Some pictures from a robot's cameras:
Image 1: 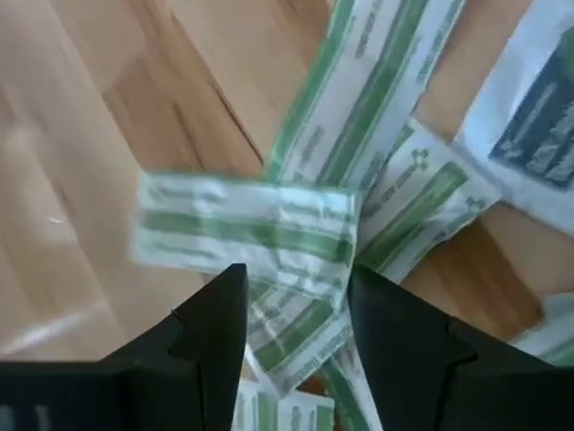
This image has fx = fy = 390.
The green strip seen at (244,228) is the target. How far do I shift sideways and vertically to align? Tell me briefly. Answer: 0.8 inches to the left and 0.3 inches up, roughly.
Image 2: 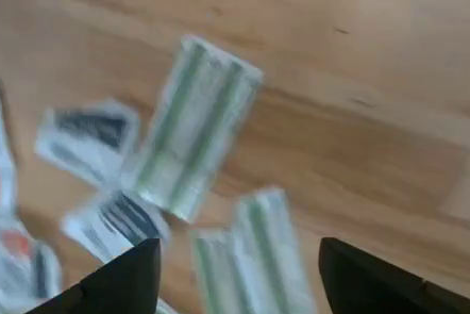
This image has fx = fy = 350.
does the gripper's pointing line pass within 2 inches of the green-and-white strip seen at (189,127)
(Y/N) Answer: Y
